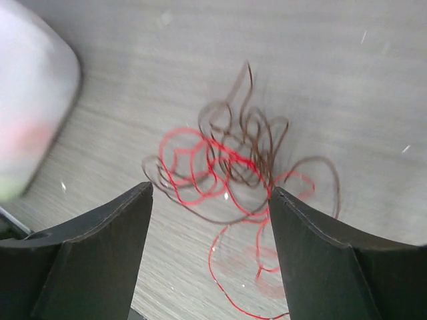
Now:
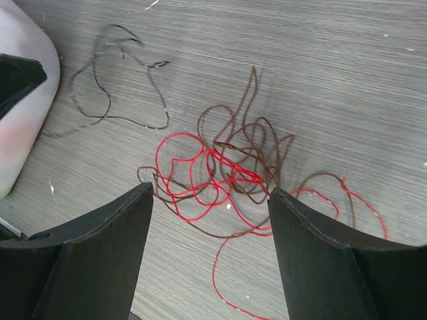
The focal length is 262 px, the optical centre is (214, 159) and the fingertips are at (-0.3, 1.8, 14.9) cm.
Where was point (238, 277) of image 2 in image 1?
[235, 266]
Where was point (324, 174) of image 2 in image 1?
[311, 160]
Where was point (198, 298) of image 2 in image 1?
[196, 289]
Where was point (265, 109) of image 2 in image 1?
[260, 102]
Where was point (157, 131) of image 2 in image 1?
[162, 127]
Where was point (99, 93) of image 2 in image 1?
[114, 96]
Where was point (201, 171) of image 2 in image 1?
[201, 163]
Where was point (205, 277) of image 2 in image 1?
[203, 267]
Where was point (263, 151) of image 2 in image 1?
[257, 141]
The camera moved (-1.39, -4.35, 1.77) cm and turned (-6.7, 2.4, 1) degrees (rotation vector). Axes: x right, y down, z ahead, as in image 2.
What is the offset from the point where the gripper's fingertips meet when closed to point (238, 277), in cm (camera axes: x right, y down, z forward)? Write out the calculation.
In image 1: (235, 266)
Lens distortion: small
Corrected for the turn = (235, 266) rotated by (6.7, -2.4, -1) degrees = (225, 231)
Shift in y = 231 − 277 = -46 px
Pixels from centre = 231 − 159 = 72 px
Depth = (focal length × move down − pixels from centre × move ahead) ÷ shift = (262 × (-4.35) − 72 × 1.77) ÷ (-46) = (-1139.7 − 127.44) ÷ (-46) = -1267.14 ÷ (-46) = 27.5 cm
Right of the camera = (x − centre x) × depth ÷ focal length = (238 − 214) × 27.5 ÷ 262 = 2.5 cm
Down from the camera = (y − centre y) × depth ÷ focal length = (277 − 159) × 27.5 ÷ 262 = 12.4 cm
Offset = (right, down, depth) − fingertips = (2.5, 12.4, 27.5) − (-0.3, 1.8, 14.9) = (2.8, 10.6, 12.6) cm
Between the fingers? no
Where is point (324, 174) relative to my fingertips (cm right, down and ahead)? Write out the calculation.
In image 1: (311, 160)
Lens distortion: small
Corrected for the turn = (311, 160) rotated by (6.7, -2.4, -1) degrees = (299, 128)
Shift in y = 128 − 174 = -46 px
Pixels from centre = 128 − 159 = -31 px
Depth = (focal length × move down − pixels from centre × move ahead) ÷ shift = (262 × (-4.35) − (-31) × 1.77) ÷ (-46) = (-1139.7 − (-54.87)) ÷ (-46) = -1084.83 ÷ (-46) = 23.6 cm
Right of the camera = (x − centre x) × depth ÷ focal length = (324 − 214) × 23.6 ÷ 262 = 9.9 cm
Down from the camera = (y − centre y) × depth ÷ focal length = (174 − 159) × 23.6 ÷ 262 = 1.4 cm
Offset = (right, down, depth) − fingertips = (9.9, 1.4, 23.6) − (-0.3, 1.8, 14.9) = (10.2, -0.4, 8.7) cm
Between the fingers? no
